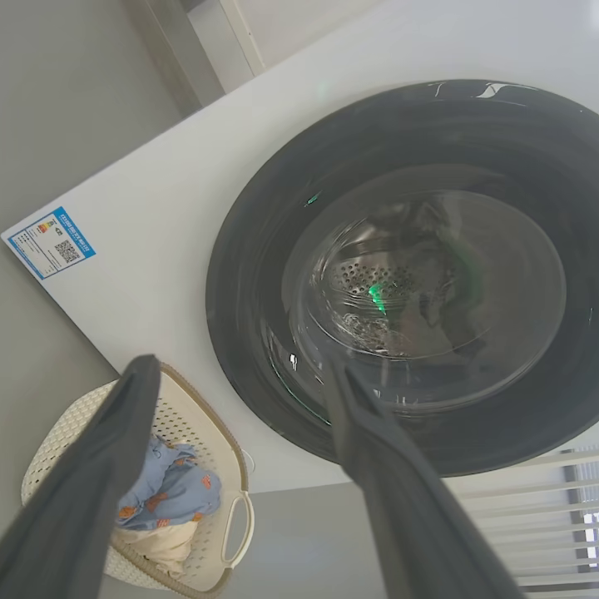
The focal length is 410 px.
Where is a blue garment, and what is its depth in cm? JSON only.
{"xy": [172, 496], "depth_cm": 54.7}
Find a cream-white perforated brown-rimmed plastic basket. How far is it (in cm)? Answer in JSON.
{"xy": [187, 423], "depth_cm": 60.9}
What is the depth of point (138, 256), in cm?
48.1
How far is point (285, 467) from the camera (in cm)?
66.2
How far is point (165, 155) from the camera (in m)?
0.409
